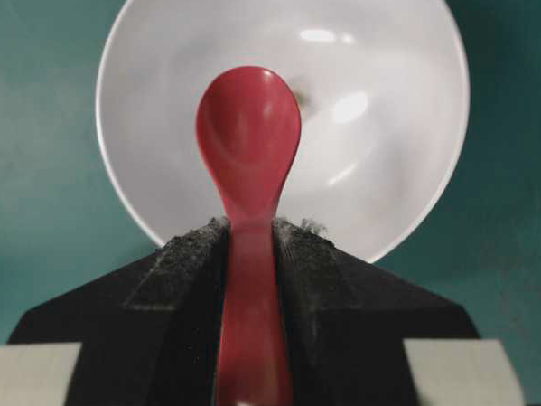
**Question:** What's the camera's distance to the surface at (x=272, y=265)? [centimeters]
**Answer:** 15 cm

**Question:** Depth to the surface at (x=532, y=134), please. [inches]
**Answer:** 11 in

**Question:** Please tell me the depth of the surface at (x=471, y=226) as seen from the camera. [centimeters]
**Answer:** 28 cm

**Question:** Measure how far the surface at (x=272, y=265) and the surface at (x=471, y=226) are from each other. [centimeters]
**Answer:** 16 cm

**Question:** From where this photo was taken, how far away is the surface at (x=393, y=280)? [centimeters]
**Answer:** 10 cm

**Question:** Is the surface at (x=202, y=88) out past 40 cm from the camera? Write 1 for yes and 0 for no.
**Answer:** 0

